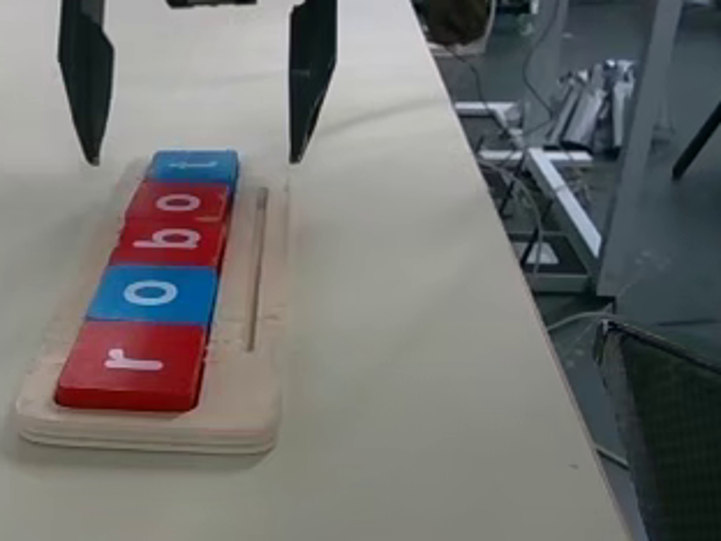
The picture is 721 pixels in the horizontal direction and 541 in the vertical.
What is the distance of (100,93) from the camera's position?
305mm

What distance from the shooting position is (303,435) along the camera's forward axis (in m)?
0.197

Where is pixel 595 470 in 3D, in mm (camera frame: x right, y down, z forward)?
(48, 42, 196)

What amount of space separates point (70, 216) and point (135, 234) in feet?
0.142

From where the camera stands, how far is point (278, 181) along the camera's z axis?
302mm

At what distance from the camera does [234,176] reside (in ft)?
0.968

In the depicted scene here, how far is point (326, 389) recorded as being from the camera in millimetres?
214

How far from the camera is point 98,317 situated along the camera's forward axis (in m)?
0.214

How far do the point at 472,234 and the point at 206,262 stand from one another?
0.092 meters

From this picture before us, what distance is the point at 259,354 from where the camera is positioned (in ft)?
0.693

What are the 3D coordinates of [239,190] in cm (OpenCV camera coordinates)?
(-4.0, -2.6, 29.3)

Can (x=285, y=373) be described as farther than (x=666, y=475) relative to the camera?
Yes

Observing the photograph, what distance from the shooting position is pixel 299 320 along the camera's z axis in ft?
0.789

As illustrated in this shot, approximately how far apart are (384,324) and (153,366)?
6.9 cm

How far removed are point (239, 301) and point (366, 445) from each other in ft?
0.185

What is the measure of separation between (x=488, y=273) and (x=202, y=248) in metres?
0.084

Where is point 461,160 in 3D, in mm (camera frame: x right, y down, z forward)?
(36, -40, 347)

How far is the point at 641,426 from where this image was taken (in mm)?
98

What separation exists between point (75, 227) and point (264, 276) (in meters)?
0.076

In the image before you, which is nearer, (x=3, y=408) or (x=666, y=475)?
(x=666, y=475)
